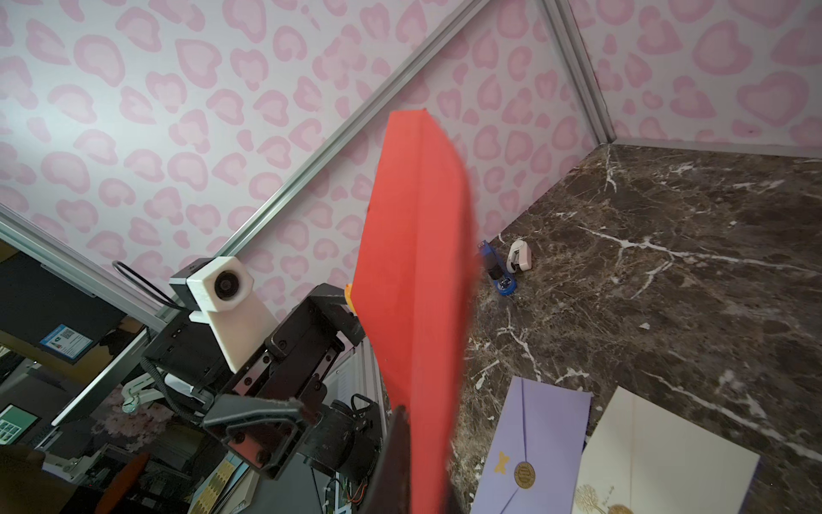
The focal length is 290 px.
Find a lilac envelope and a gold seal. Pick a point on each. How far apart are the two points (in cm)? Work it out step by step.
Lilac envelope: pixel (543, 418), depth ~ 37.3 cm
Gold seal: pixel (523, 473), depth ~ 35.0 cm
Difference in the image plane ~ 6.2 cm
Depth difference = 37.3 - 35.0 = 2.3 cm
Straight-line distance = sqrt(difference in the image plane**2 + depth difference**2) = sqrt(6.2**2 + 2.3**2) = 6.6 cm
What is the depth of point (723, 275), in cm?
34.4
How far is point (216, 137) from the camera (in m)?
0.56
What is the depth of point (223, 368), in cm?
25.6
